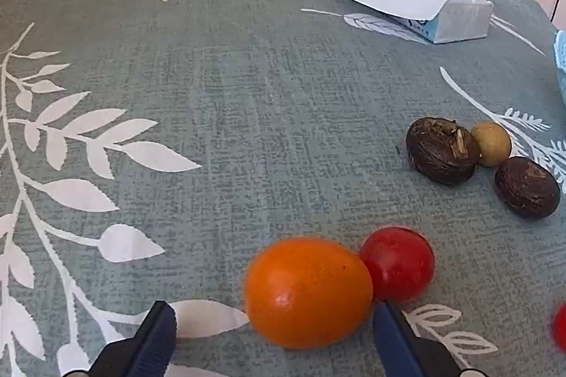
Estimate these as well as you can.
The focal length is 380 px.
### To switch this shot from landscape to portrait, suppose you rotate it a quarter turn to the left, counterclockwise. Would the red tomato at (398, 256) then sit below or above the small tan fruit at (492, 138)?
below

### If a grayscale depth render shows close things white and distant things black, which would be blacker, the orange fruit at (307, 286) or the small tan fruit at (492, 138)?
the small tan fruit

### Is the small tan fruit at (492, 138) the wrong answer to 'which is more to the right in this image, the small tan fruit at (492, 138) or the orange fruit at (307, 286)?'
no

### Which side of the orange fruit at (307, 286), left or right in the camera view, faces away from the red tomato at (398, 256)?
left

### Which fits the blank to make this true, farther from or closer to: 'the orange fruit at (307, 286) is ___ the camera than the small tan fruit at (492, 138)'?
closer to

